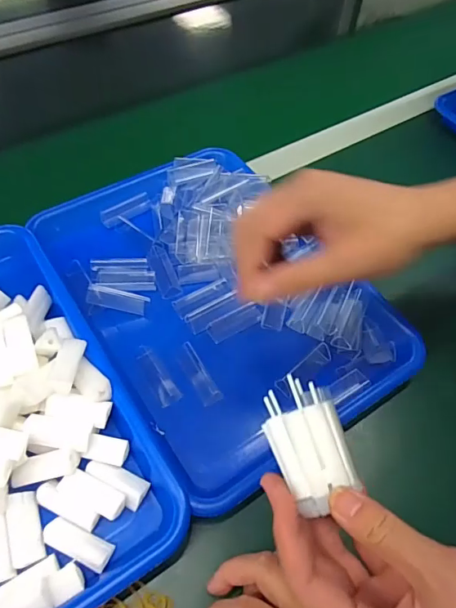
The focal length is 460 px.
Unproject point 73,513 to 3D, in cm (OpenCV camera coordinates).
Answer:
(-10.7, 14.5, 31.6)

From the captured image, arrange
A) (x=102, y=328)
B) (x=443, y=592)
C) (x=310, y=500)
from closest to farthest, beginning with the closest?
(x=443, y=592) → (x=310, y=500) → (x=102, y=328)

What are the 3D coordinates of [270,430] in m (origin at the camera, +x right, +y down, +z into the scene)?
(0.025, 0.072, 0.261)

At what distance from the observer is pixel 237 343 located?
0.410 metres

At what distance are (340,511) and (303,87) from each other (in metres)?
0.766

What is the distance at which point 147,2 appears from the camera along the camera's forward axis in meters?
1.623

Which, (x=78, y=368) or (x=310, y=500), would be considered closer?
(x=310, y=500)

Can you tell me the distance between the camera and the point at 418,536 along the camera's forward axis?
0.211 metres

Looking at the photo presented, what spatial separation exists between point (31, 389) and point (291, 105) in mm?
661

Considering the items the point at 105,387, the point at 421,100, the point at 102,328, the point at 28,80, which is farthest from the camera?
the point at 28,80

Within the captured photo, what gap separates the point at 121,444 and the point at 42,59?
65.75 inches

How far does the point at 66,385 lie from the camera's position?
0.339 m

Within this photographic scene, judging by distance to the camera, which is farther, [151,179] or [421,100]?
[421,100]

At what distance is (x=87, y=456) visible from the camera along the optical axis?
0.331m

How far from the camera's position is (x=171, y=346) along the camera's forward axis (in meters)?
0.406

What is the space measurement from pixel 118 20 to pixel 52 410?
171.7cm

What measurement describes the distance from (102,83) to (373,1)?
1218mm

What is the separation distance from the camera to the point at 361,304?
0.417m

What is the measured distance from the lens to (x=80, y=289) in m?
0.440

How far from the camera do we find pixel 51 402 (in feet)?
1.101

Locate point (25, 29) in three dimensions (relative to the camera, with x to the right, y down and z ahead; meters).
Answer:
(-0.641, -0.868, 1.443)

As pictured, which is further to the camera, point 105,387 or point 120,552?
point 105,387

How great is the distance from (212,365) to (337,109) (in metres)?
0.582
